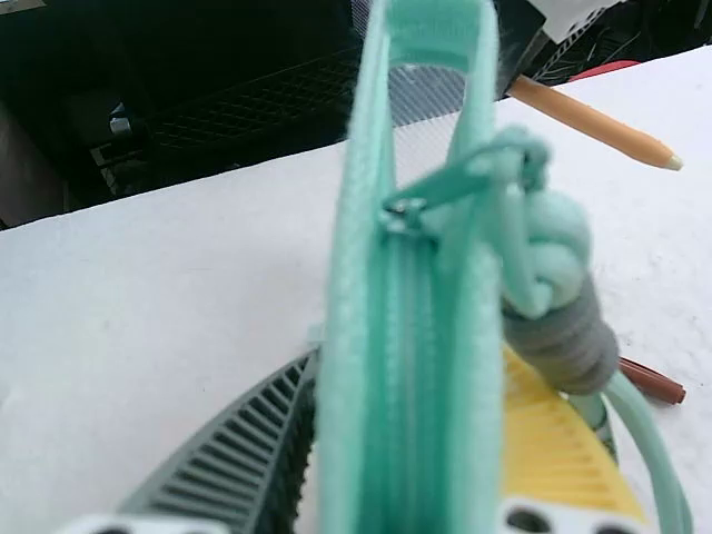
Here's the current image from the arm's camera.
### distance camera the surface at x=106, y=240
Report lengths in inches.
16.2in.

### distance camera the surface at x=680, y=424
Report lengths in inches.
10.0in.

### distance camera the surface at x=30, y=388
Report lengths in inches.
12.1in.

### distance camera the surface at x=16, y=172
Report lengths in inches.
40.8in.

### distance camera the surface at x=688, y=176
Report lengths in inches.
16.1in.

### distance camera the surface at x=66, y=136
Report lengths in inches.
52.0in.

